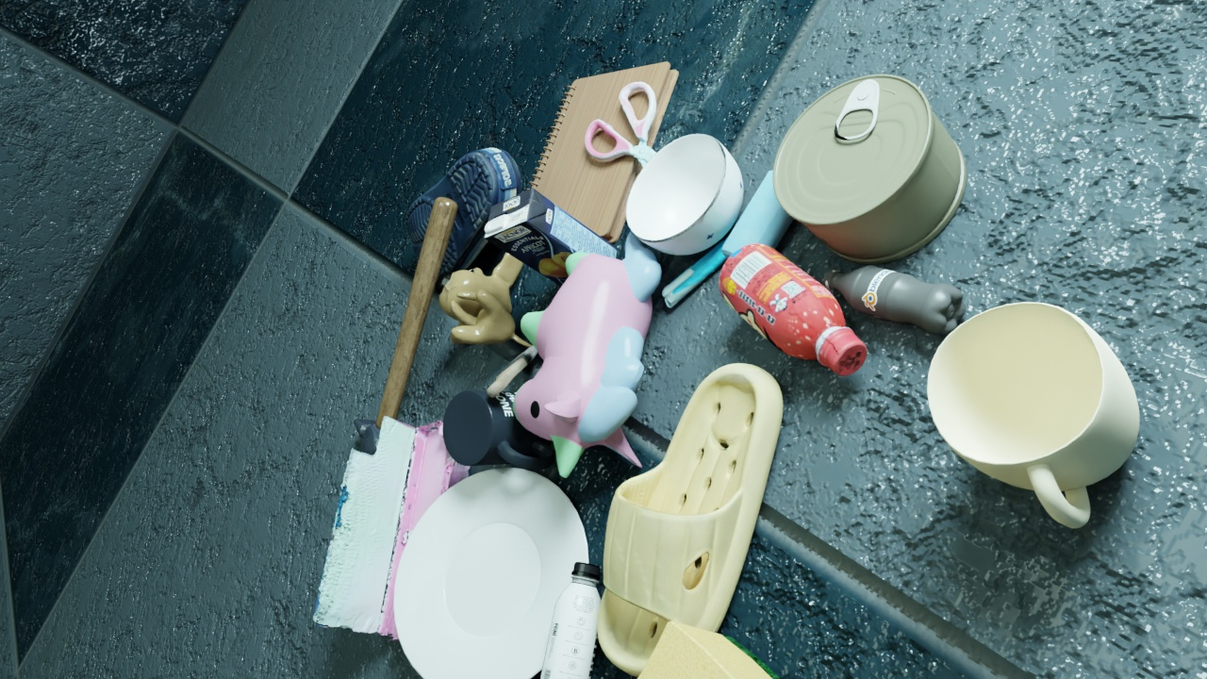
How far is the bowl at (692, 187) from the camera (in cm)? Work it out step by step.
Endpoints: (686, 135), (686, 256)
Physical span ≈ 11.2 cm
Span in the image = 256 − 135 = 121 px
Focal length ≈ 870 px
Distance from the camera = focal length × physical span / span in the image = 870 × 11.2 / 121 = 80.5 cm
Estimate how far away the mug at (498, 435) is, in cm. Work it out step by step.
Endpoints: (445, 447), (552, 447)
Physical span ≈ 10.3 cm
Span in the image = 552 − 445 = 107 px
Distance from the camera = focal length × physical span / span in the image = 870 × 10.3 / 107 = 83.7 cm
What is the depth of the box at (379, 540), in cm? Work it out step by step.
Endpoints: (419, 426), (366, 633)
Physical span ≈ 21.8 cm
Span in the image = √((419 − 366)² + (633 − 426)²) = 214 px
Distance from the camera = focal length × physical span / span in the image = 870 × 21.8 / 214 = 88.6 cm
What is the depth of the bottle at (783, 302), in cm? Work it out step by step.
Endpoints: (726, 259), (861, 366)
Physical span ≈ 13.4 cm
Span in the image = √((861 − 726)² + (366 − 259)²) = 172 px
Distance from the camera = focal length × physical span / span in the image = 870 × 13.4 / 172 = 67.8 cm
